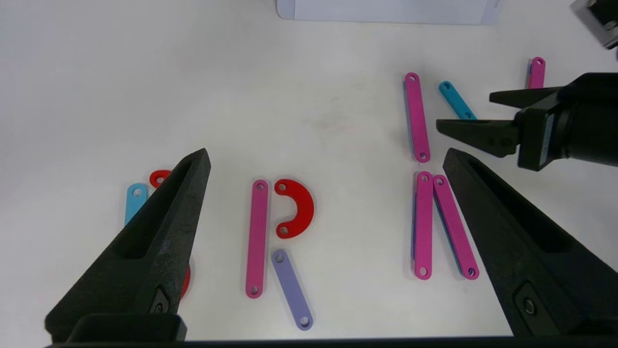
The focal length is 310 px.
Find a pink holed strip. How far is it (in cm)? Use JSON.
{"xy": [256, 257], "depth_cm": 33.9}
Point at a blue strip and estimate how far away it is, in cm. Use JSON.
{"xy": [447, 90], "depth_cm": 44.4}
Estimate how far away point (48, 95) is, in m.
0.364
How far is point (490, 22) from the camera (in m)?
0.502
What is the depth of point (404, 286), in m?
0.358
